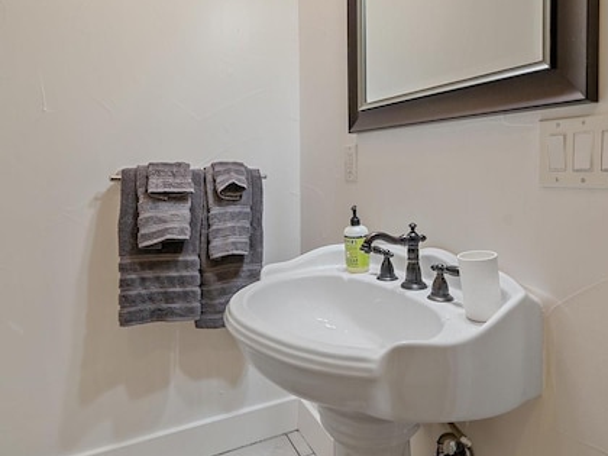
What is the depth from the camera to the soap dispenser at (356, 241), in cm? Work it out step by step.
Opposite edges: (355, 205), (356, 273)
Real size across the view: about 18.8 cm
Apparent size = sqrt((356 - 355)^2 + (273 - 205)^2) = 68 px
Focal length: about 410 px
Depth = focal length * real size / apparent size = 410 * 18.8 / 68 = 113.4 cm
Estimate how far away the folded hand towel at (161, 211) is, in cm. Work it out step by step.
Opposite edges: (161, 162), (160, 247)
Real size across the view: about 27.2 cm
Apparent size = sqrt((161 - 160)^2 + (247 - 162)^2) = 85 px
Depth = focal length * real size / apparent size = 410 * 27.2 / 85 = 131.2 cm
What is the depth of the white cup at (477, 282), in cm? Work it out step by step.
Opposite edges: (476, 250), (483, 323)
Real size across the view: about 13.0 cm
Apparent size = sqrt((483 - 476)^2 + (323 - 250)^2) = 73 px
Depth = focal length * real size / apparent size = 410 * 13.0 / 73 = 73.0 cm
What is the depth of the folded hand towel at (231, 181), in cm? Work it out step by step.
Opposite edges: (229, 161), (229, 201)
Real size across the view: about 13.8 cm
Apparent size = 201 - 161 = 40 px
Depth = focal length * real size / apparent size = 410 * 13.8 / 40 = 141.4 cm
